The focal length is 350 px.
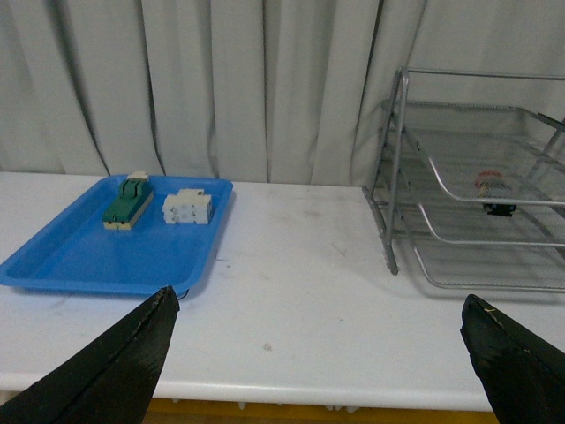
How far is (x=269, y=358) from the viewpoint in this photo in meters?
0.385

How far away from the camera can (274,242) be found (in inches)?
22.52

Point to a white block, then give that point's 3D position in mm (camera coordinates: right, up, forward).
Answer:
(187, 208), at (-158, 14, 589)

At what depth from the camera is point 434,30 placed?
573 millimetres

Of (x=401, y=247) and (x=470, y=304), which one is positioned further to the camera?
(x=401, y=247)

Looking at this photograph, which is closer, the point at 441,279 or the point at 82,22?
the point at 441,279

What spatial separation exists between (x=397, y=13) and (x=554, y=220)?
0.431 m

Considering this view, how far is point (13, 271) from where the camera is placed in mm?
452

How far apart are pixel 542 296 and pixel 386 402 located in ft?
0.974

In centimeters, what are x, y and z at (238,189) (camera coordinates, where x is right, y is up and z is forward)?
(-8.9, 5.8, 72.8)

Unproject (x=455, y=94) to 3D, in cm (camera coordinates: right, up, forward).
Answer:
(31.2, 22.1, 62.8)

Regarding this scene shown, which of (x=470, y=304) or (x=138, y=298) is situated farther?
(x=138, y=298)

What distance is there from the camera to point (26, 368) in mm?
366

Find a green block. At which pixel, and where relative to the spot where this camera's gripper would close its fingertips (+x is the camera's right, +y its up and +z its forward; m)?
(128,201), offset (-0.274, 0.048, 0.503)

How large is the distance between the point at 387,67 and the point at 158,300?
62.1 centimetres

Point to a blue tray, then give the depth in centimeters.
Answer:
(79, 261), 51.5 centimeters

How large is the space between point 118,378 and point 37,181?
0.814 meters

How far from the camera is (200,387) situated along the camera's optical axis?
0.353 meters

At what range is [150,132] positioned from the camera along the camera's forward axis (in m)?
0.686

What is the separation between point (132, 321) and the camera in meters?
0.081
